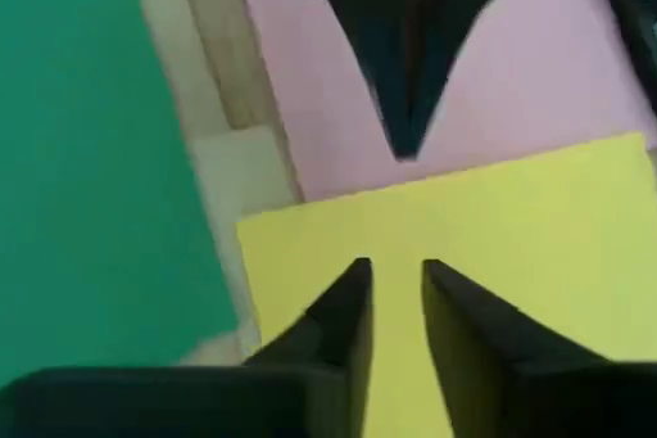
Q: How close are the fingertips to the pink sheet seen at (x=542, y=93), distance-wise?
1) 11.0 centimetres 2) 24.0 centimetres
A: 2)
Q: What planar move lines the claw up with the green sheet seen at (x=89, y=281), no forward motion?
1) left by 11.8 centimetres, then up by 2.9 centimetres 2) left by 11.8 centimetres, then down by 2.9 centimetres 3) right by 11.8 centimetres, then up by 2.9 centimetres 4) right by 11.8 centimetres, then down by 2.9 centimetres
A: 2)
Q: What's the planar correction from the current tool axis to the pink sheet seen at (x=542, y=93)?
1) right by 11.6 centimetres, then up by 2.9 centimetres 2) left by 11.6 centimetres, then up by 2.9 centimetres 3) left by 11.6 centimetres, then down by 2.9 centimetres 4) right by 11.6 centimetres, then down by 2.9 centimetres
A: 1)
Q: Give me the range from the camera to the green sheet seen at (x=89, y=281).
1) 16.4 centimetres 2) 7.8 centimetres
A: 1)
